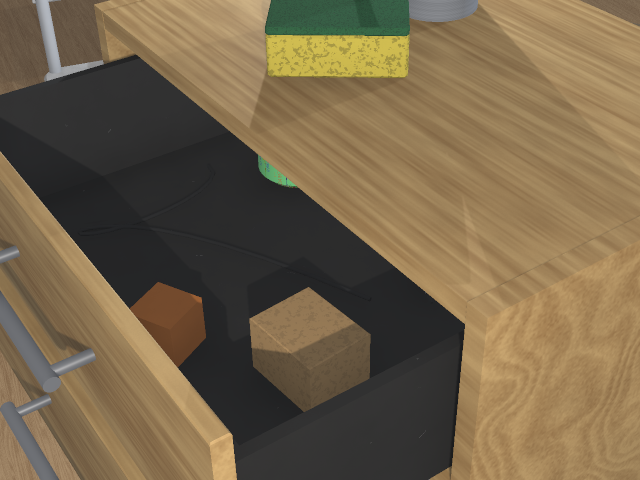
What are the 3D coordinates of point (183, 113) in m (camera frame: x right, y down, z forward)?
(-0.120, -0.111, 0.874)

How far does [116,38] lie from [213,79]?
15.8cm

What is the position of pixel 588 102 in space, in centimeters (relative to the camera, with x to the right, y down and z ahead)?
(18.0, -9.2, 66.7)

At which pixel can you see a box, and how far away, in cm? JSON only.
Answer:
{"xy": [309, 349], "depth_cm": 61.4}

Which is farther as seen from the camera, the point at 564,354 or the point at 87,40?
the point at 87,40

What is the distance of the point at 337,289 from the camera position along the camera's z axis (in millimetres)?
729

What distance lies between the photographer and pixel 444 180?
1.949 ft

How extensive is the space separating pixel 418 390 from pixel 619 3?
11.261 feet

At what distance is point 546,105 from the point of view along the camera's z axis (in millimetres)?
664

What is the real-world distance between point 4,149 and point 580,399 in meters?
0.482

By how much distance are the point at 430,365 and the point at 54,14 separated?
343.2cm

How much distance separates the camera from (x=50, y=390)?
22.58 inches

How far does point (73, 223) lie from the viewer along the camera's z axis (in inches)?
31.56

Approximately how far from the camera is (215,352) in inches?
26.68

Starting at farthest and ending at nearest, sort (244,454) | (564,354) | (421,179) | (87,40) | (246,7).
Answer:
(87,40) → (246,7) → (421,179) → (564,354) → (244,454)

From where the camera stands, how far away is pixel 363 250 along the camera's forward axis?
2.514 feet

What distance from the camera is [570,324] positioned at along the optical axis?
1.788ft

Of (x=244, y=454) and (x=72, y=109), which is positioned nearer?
(x=244, y=454)
